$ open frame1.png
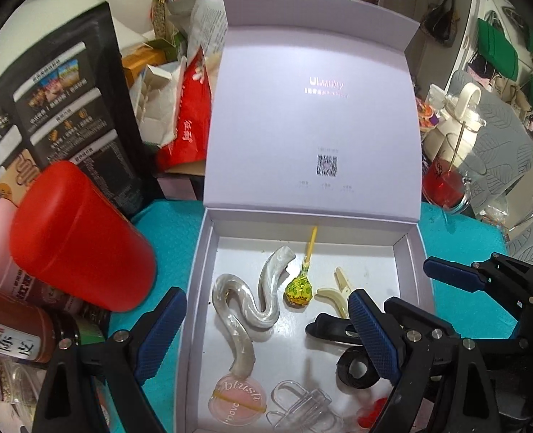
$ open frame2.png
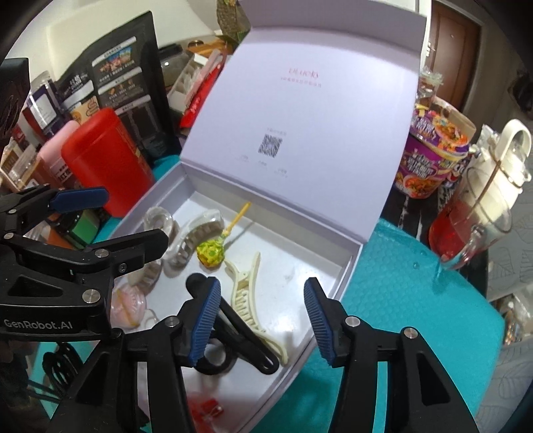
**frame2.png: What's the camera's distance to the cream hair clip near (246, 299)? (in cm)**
18.1 cm

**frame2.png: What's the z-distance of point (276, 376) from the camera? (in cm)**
15.1 cm

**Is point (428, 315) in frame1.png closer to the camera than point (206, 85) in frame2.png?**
yes

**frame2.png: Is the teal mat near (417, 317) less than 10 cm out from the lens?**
no

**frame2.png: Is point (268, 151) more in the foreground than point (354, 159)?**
no

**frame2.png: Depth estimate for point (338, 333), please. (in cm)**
7.0 cm

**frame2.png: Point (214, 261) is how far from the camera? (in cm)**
20.1 cm

